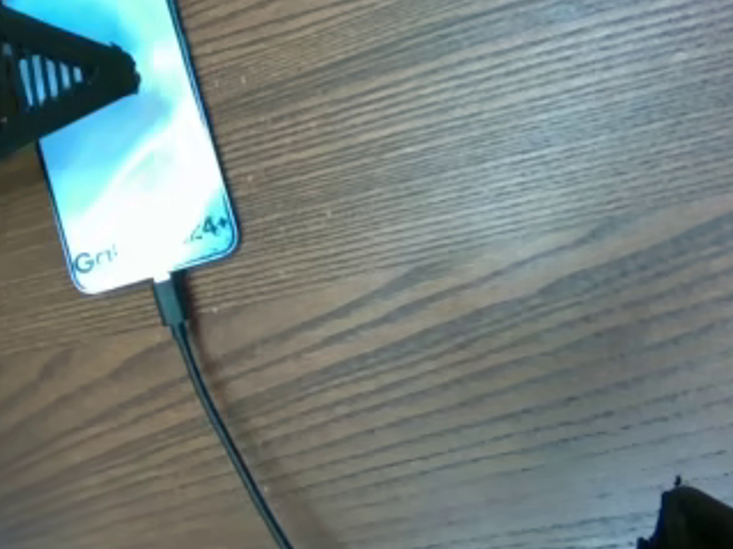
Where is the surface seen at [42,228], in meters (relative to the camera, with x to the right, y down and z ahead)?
(-0.160, -0.023, 0.353)

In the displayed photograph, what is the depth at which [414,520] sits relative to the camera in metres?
0.321

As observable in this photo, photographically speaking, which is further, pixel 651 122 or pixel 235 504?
pixel 235 504

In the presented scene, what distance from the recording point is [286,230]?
1.058 feet

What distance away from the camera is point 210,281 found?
33.3 cm

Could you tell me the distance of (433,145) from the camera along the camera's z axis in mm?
304

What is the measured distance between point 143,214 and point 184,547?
0.521 feet

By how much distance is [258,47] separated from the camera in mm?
317

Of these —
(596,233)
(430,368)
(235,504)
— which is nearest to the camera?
(596,233)

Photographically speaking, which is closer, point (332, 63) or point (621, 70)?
point (621, 70)

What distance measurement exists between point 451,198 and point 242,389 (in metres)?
0.126

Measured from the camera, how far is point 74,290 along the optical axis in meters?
0.352

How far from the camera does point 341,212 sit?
31.6 cm

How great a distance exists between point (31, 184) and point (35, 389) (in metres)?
0.103

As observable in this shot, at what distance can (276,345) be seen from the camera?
32.9 cm

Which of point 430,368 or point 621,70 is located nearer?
point 621,70

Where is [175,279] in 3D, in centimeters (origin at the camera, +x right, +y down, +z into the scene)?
(-8.7, 0.2, 33.5)

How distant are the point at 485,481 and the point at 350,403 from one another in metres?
0.063

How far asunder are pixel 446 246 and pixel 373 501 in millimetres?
114

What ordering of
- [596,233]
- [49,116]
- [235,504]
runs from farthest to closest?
[235,504] → [596,233] → [49,116]

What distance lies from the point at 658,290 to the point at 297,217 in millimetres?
145

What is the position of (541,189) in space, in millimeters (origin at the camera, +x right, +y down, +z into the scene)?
(67, -33, 295)

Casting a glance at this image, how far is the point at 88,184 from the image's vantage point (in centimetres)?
33.7
